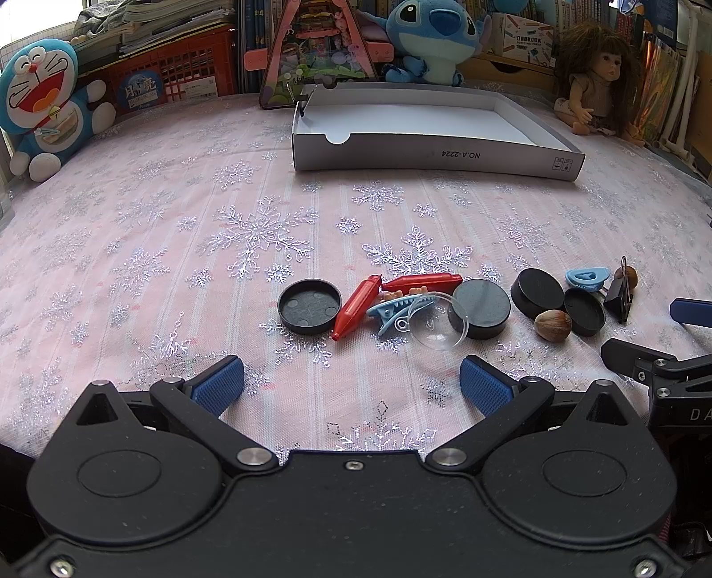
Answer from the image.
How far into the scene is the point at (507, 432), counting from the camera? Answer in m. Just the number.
0.066
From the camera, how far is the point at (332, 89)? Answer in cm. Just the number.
41.8
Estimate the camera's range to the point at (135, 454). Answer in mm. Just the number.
51
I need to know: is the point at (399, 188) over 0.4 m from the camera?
No
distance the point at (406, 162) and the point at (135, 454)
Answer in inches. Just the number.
11.0
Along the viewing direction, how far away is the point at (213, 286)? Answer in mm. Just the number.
186
